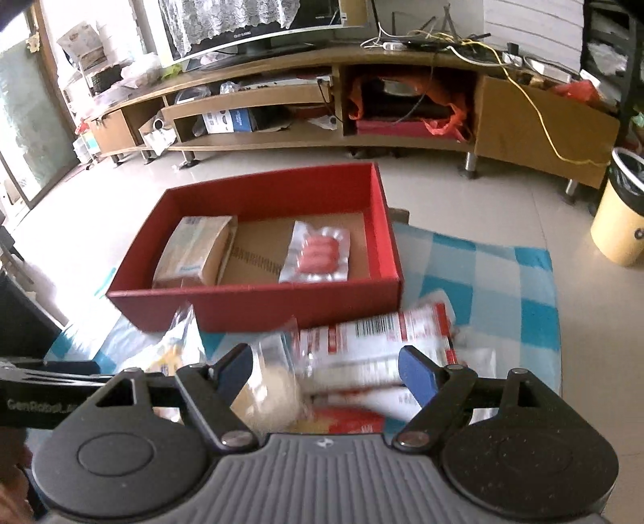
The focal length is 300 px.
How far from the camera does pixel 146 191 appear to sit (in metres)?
1.112

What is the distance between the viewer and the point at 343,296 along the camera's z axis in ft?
0.756

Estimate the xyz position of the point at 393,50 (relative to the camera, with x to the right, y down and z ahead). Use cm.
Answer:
(19.2, -64.0, 64.3)

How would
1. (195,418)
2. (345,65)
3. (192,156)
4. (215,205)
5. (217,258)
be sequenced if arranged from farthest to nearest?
(192,156) → (345,65) → (215,205) → (217,258) → (195,418)

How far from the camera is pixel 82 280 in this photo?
2.680 ft

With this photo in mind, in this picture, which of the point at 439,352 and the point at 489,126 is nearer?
the point at 439,352

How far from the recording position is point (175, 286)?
0.950 feet

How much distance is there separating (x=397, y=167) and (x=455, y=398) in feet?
3.114

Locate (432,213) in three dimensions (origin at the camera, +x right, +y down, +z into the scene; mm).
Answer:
(291, -178, 761)

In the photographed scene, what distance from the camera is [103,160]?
5.392ft

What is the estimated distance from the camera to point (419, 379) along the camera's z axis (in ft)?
0.332

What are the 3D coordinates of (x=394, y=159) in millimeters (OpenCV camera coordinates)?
(238, -413, 949)

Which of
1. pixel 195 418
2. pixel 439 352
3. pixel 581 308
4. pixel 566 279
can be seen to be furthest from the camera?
pixel 566 279

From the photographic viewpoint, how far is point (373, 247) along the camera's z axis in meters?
0.325

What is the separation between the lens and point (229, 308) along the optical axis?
0.817 ft

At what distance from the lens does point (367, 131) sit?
31.86 inches

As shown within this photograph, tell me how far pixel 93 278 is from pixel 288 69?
94.1cm

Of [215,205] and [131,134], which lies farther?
[131,134]

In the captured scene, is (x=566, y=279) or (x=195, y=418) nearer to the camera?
(x=195, y=418)

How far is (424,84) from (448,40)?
0.186m

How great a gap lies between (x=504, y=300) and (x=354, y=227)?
192 mm

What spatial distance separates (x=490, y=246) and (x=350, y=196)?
0.609ft

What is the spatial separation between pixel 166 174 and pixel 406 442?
142.7 cm
